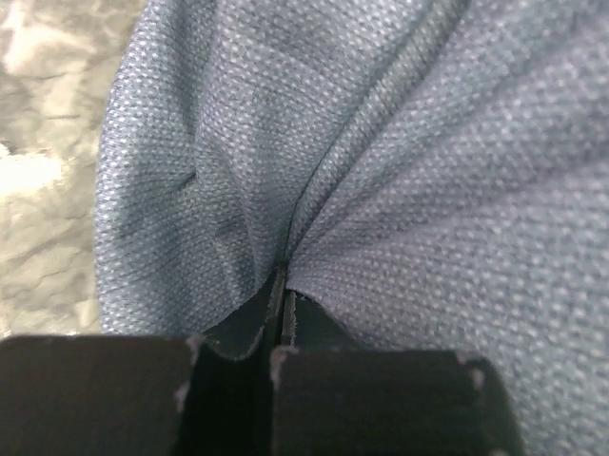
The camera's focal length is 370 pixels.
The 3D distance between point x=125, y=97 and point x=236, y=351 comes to 8 centimeters.
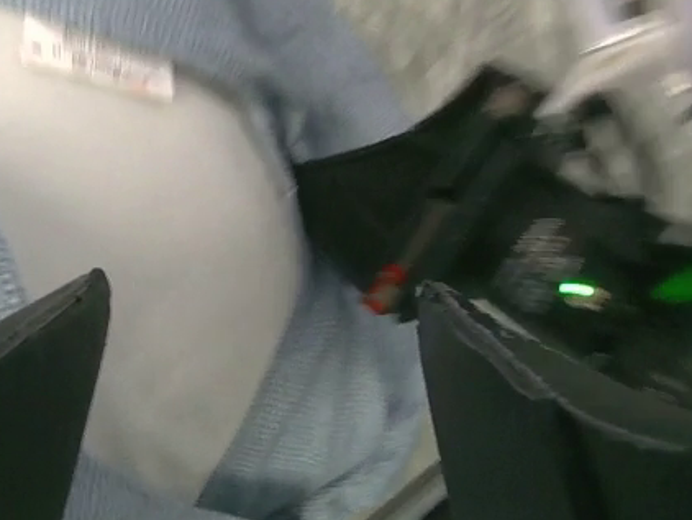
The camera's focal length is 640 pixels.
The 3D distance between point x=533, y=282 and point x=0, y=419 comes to 17 centimeters.
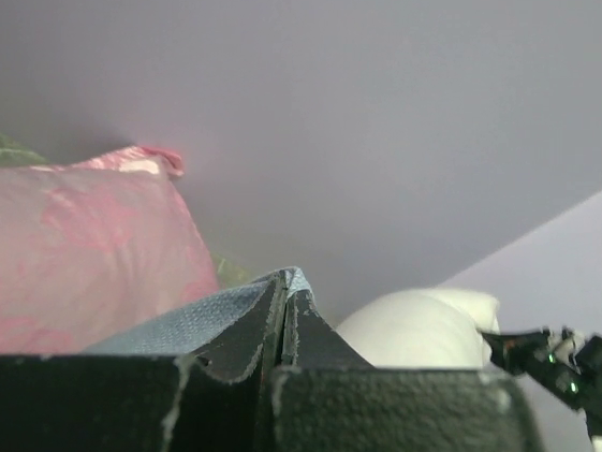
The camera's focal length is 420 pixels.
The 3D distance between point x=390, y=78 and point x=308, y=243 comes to 43 centimeters.
